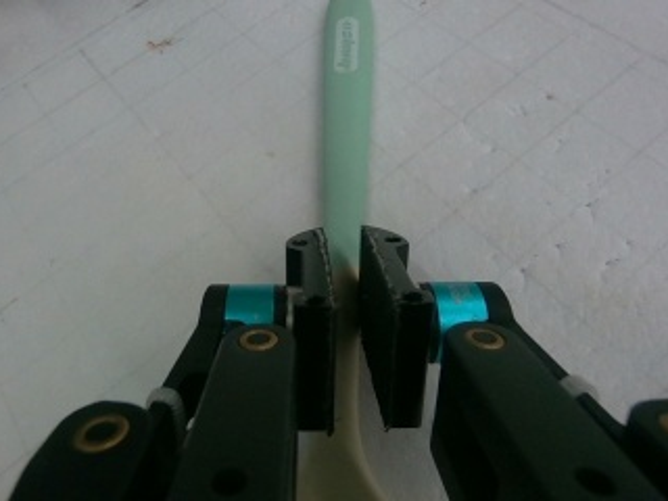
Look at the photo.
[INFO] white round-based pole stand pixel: Not found.
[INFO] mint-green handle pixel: [347, 126]
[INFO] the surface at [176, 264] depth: 12.1 cm.
